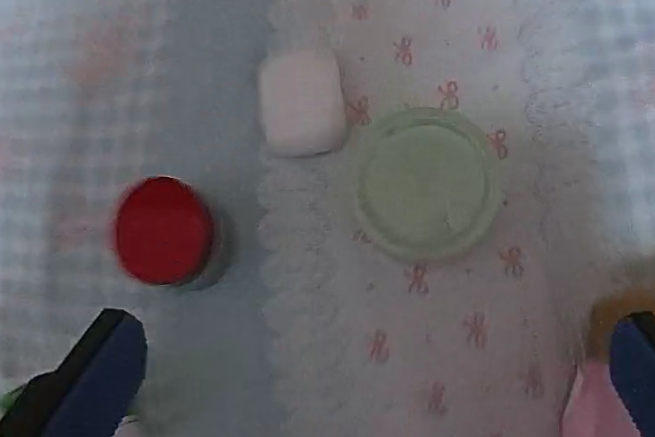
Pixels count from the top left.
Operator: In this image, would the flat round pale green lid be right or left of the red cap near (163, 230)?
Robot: right
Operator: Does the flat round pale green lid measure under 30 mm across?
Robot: no
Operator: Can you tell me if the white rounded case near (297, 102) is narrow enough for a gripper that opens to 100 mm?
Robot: yes
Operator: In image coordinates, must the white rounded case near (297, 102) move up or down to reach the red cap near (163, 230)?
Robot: down
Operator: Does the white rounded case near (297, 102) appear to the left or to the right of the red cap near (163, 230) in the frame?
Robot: right
